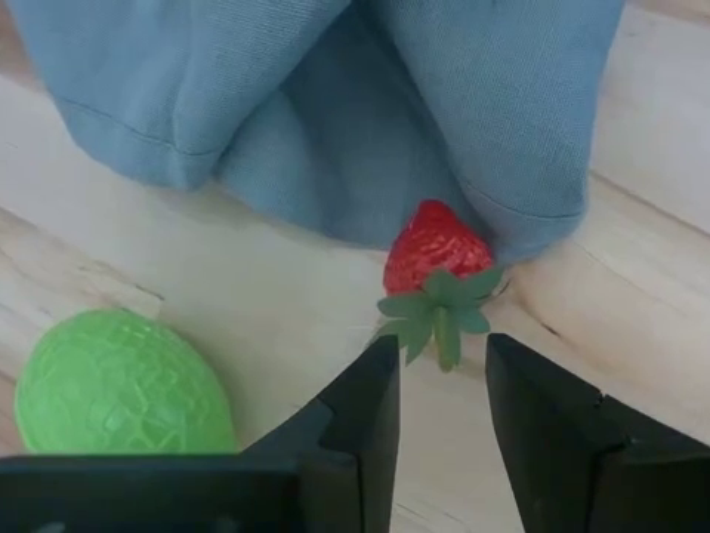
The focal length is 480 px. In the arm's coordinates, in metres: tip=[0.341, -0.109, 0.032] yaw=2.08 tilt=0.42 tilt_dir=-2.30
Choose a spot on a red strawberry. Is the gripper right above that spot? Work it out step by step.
Red strawberry: pixel (432, 255)
Spot straight below the gripper: (450, 337)
Offset right in the picture ~ -0.004 m
Offset up in the picture ~ 0.023 m
Picture right, in the arm's axes = (cos(yaw), sin(yaw)) = (cos(2.08), sin(2.08)) = (-0.487, 0.873)
Picture up, in the arm's axes = (-sin(yaw), cos(yaw)) = (-0.873, -0.487)
Move = offset right * picture right + offset up * picture up = -0.004 * (-0.487, 0.873) + 0.023 * (-0.873, -0.487) = (-0.018, -0.015) m
Goal = tip + move = (0.341, -0.109) + (-0.018, -0.015) = (0.323, -0.124) m
Distance to move = sqrt((-0.018)**2 + (-0.015)**2) = 0.023 m
Lined up (within 0.02 m)? 0.023 >= 0.02, so no
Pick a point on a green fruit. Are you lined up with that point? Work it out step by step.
Green fruit: pixel (123, 393)
Spot straight below the gripper: (450, 337)
Offset right in the picture ~ -0.083 m
Offset up in the picture ~ -0.013 m
Picture right, in the arm's axes = (cos(yaw), sin(yaw)) = (cos(2.08), sin(2.08)) = (-0.487, 0.873)
Picture up, in the arm's axes = (-sin(yaw), cos(yaw)) = (-0.873, -0.487)
Move = offset right * picture right + offset up * picture up = -0.083 * (-0.487, 0.873) + (-0.013) * (-0.873, -0.487) = (0.052, -0.066) m
Goal = tip + move = (0.341, -0.109) + (0.052, -0.066) = (0.393, -0.175) m
Distance to move = sqrt(0.052**2 + (-0.066)**2) = 0.084 m
Lined up (within 0.02 m)? 0.084 >= 0.02, so no
